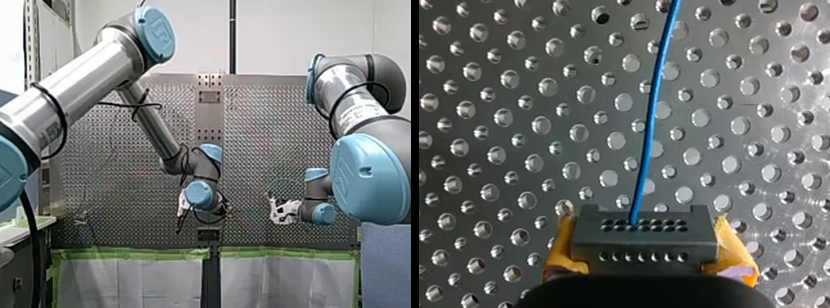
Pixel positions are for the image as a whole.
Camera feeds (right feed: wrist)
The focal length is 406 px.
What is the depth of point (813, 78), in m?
0.20
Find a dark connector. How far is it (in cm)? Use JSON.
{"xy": [644, 246], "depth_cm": 11.5}
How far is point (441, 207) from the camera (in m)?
0.22
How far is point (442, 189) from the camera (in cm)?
21.6
